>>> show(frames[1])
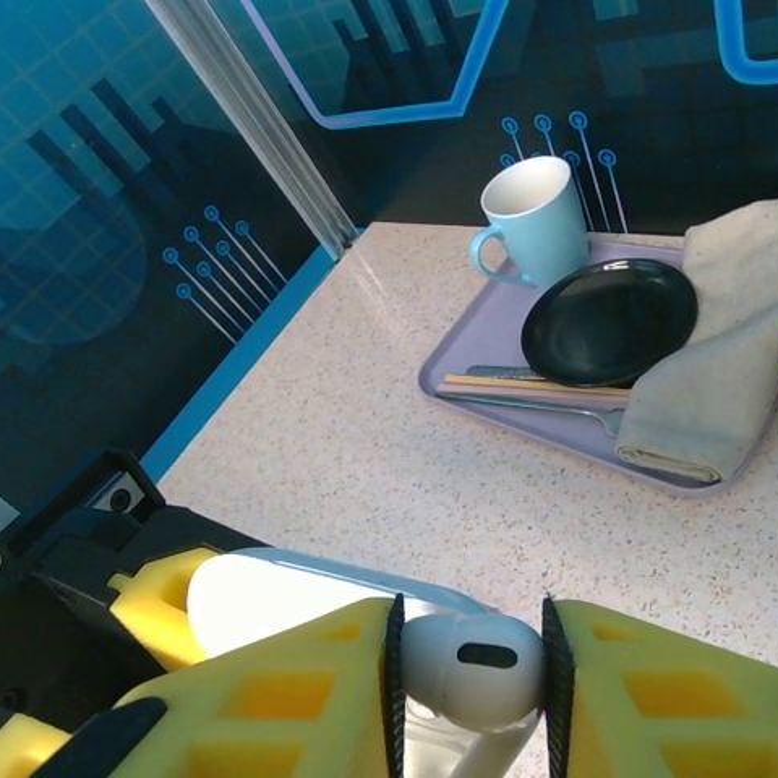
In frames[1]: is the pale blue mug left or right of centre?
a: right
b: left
a
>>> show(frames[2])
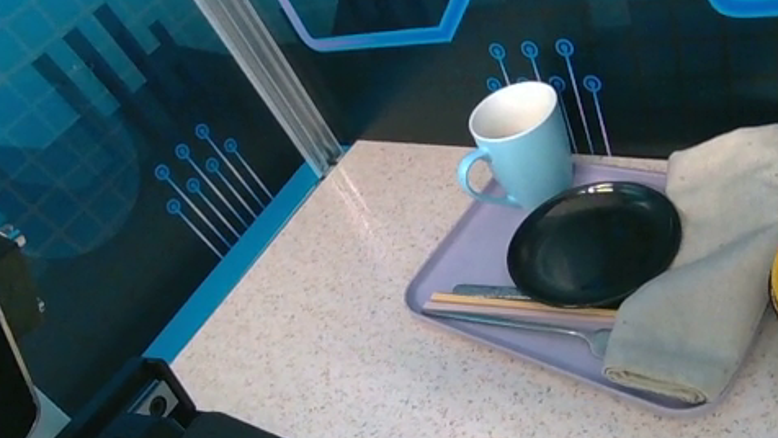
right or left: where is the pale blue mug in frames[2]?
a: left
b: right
b
